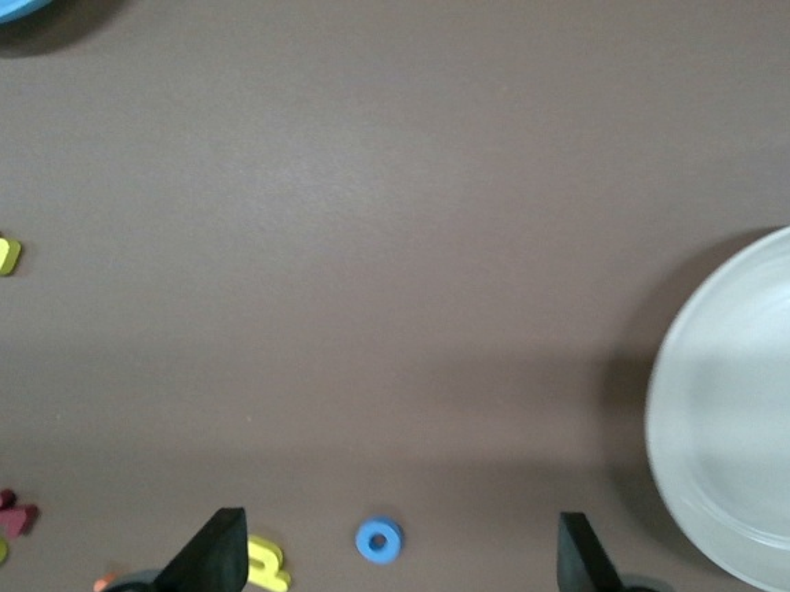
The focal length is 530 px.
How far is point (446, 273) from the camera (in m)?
0.290
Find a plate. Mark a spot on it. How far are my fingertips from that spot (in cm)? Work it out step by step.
Where the fingertips would meet: at (407, 524), depth ≈ 16.4 cm
Plate: at (763, 400), depth ≈ 28.1 cm
Ahead = object depth - fingertip depth = 28.1 - 16.4 = 11.7 cm
Right of the fingertips ≈ 18.2 cm
Down from the fingertips ≈ -2.3 cm
Total distance = √(ahead² + right² + down²) = √(11.7² + 18.2² + (-2.3)²) = 21.8 cm
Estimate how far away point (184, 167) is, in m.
0.292
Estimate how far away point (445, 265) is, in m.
0.289
